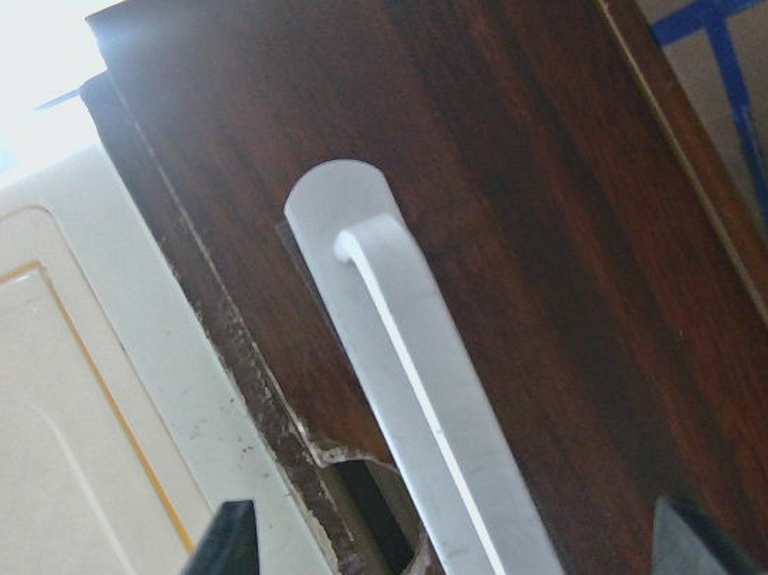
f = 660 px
Give the two-axis move, ignoring depth, that centers the gripper on the white handle at pixel column 374, row 281.
left 21mm; up 48mm
Would the gripper still be short of the white handle at pixel column 374, row 281 after advancing 10mm in the direction it points? Reply YES or NO.
YES
